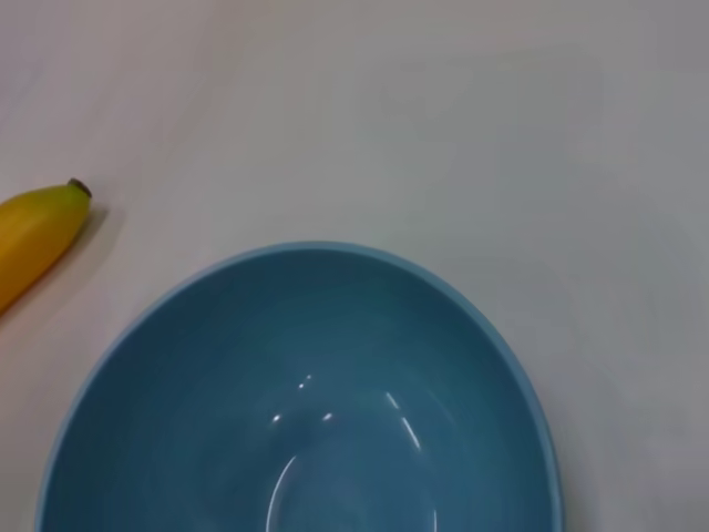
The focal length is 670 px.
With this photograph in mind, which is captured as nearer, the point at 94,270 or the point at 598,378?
the point at 598,378

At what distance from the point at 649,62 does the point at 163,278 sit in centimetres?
22.3

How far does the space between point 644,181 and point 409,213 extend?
0.088 meters

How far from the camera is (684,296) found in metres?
0.225

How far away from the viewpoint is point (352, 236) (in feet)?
0.908

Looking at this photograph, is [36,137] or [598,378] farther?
[36,137]

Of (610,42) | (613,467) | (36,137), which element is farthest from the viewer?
(36,137)

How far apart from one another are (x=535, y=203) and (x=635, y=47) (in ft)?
0.258

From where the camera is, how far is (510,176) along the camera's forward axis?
0.265 meters

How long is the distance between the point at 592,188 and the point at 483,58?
0.267ft

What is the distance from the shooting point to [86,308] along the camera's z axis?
0.311 meters

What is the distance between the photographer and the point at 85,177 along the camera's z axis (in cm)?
34.8

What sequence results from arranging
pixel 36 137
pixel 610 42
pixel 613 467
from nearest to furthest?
pixel 613 467
pixel 610 42
pixel 36 137

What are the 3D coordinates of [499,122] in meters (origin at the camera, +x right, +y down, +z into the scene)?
(0.056, -0.060, 0.277)

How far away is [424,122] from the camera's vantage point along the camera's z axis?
0.948 ft

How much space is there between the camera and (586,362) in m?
0.226

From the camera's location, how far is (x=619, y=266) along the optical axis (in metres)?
0.236

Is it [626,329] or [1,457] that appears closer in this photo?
[626,329]

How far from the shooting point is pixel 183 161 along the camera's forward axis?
0.329 metres

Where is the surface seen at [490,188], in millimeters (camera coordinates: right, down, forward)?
(51, -31, 265)

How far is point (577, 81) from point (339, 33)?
0.119 metres

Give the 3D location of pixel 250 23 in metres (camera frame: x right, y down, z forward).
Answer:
(-0.058, -0.128, 0.354)
